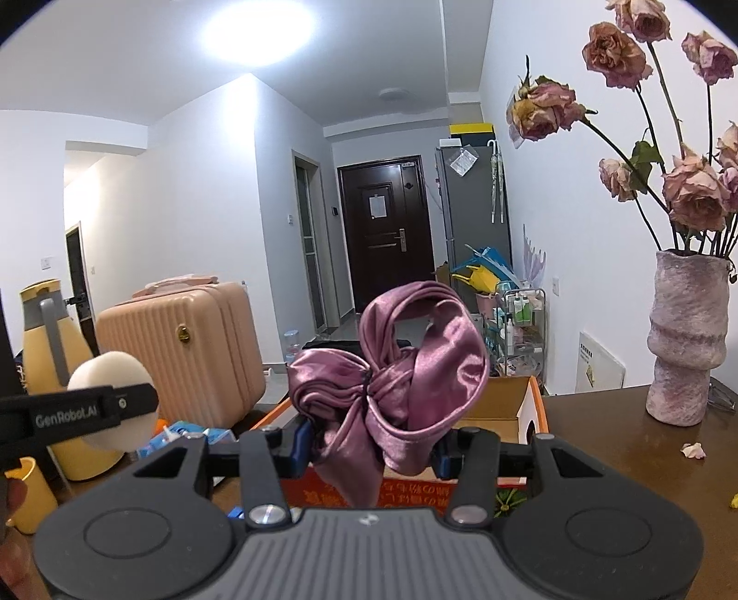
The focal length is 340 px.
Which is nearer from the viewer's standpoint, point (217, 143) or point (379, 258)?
point (217, 143)

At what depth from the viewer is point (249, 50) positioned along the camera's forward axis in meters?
1.856

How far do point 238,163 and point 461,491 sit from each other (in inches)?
118.61

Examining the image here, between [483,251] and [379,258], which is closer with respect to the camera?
[483,251]

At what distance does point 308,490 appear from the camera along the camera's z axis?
1.051 ft

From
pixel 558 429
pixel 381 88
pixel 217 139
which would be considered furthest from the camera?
pixel 381 88

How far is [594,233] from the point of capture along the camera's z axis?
1.017 metres

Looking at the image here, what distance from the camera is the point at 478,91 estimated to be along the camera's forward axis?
276.0 cm

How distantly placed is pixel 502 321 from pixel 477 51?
2.198 m

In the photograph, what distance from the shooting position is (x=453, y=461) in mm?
94

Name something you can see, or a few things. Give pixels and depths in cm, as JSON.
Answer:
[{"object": "cardboard box", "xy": [507, 405], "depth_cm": 45.3}]

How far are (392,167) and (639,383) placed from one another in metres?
4.207

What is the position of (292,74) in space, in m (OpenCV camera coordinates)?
(-0.713, -2.373, 2.436)

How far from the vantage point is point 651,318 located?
0.363m

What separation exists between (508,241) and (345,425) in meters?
2.917

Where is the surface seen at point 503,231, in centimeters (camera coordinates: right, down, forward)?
(112.5, -84.9, 264.5)

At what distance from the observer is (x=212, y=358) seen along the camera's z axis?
0.462 meters

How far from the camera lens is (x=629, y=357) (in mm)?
826
